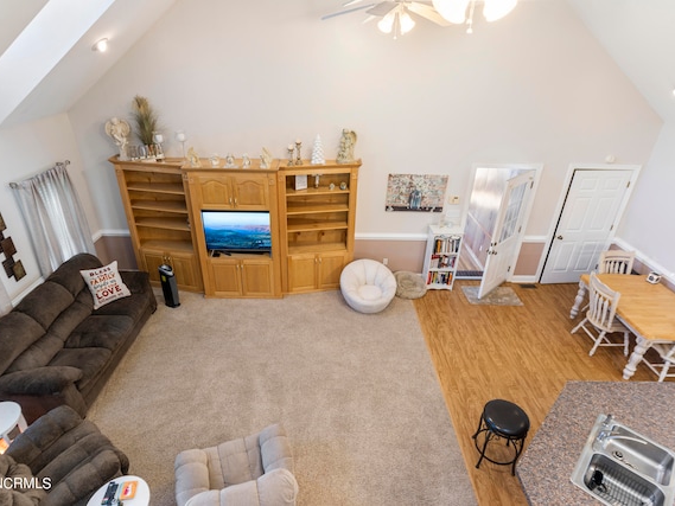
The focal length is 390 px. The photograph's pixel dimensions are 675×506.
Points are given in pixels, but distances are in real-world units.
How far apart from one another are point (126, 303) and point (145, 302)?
9.0 inches

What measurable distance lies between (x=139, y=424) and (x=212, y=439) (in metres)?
0.79

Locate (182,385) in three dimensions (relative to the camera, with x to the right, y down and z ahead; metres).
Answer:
(-1.75, 1.49, 4.38)

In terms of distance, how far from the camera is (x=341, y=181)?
5.73 m

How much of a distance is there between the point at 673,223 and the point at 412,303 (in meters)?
3.51

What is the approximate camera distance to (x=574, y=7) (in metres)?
4.72

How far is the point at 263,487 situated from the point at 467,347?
336 cm

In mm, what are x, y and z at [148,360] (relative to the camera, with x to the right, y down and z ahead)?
(-2280, 1303, 4689)

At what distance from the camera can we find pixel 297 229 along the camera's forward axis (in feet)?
18.5

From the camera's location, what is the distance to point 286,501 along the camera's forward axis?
2.59 m

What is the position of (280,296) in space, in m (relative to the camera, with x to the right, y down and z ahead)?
(-0.86, 0.66, 5.91)

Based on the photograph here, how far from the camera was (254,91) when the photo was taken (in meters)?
5.08

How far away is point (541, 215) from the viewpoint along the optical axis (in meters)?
6.05

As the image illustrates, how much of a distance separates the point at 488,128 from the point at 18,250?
6.00 meters

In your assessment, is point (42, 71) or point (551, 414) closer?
point (551, 414)

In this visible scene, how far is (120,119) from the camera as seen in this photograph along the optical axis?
516cm

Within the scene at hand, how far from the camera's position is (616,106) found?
533cm

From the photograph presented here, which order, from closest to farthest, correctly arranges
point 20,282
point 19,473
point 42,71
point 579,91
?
point 19,473 < point 42,71 < point 20,282 < point 579,91

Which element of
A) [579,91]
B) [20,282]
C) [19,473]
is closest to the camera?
[19,473]

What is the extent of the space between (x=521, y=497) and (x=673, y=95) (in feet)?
15.4

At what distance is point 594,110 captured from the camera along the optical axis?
17.6 feet

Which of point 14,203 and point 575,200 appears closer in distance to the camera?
point 14,203
